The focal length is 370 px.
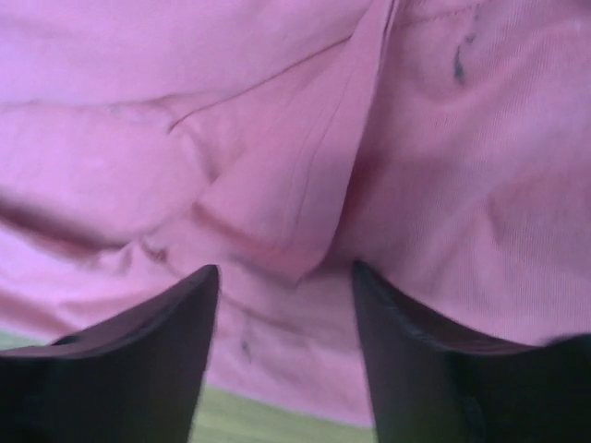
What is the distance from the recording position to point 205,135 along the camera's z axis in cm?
16.1

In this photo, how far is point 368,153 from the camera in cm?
13.9

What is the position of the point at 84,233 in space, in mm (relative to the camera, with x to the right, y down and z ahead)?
(-121, 5, 207)

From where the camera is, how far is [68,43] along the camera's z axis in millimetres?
160

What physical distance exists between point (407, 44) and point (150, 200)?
0.14 metres

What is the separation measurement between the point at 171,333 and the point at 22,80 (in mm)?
162

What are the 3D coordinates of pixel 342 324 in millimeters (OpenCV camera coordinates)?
(21, 47, 171)

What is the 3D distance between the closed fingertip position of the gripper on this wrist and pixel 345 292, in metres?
0.03

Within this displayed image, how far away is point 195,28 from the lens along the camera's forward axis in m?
0.14

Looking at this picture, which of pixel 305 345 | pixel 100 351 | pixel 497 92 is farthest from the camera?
pixel 305 345

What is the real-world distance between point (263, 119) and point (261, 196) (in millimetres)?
32

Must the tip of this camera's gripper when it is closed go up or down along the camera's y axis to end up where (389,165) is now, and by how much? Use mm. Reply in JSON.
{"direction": "up", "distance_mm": 42}

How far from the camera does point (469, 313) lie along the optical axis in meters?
0.16

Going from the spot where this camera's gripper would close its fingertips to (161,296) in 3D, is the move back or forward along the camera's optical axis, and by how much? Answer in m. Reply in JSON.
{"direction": "back", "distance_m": 0.043}

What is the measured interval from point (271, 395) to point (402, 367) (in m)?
0.15

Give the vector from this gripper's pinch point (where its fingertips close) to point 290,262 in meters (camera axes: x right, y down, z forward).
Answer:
(0.002, -0.003, 0.010)

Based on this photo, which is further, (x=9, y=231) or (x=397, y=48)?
(x=9, y=231)

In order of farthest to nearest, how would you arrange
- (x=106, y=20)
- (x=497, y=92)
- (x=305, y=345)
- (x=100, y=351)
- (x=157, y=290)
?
(x=157, y=290), (x=305, y=345), (x=106, y=20), (x=497, y=92), (x=100, y=351)

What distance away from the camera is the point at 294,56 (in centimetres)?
13.7

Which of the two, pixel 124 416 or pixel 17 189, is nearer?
pixel 124 416

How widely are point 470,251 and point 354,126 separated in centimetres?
7.1

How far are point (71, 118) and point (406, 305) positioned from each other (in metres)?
0.18

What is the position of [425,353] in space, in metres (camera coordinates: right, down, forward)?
(0.023, 0.023, 0.065)

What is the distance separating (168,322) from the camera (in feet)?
0.30

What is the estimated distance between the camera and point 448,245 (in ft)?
0.49

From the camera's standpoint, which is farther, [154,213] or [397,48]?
[154,213]

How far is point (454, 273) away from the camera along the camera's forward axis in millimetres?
153
